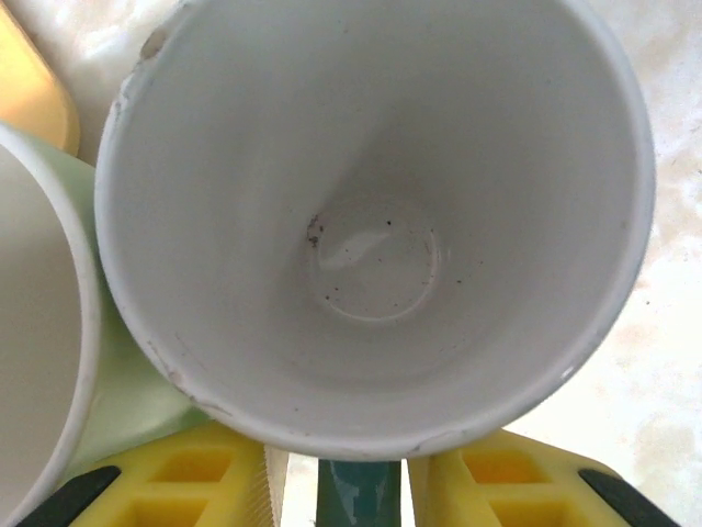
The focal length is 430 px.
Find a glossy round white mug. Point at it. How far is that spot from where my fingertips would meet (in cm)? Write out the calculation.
Where the fingertips would meet: pixel (347, 424), depth: about 9.4 cm
Glossy round white mug: pixel (374, 209), depth: about 14.8 cm
Ahead = object depth - fingertip depth = 14.8 - 9.4 = 5.4 cm
Right of the fingertips: about 1.0 cm
Down from the fingertips: about -5.4 cm
Distance = sqrt(ahead^2 + right^2 + down^2) = sqrt(5.4^2 + 1.0^2 + (-5.4)^2) = 7.7 cm
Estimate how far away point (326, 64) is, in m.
0.086
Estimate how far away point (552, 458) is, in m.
0.067
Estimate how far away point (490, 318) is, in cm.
8.6
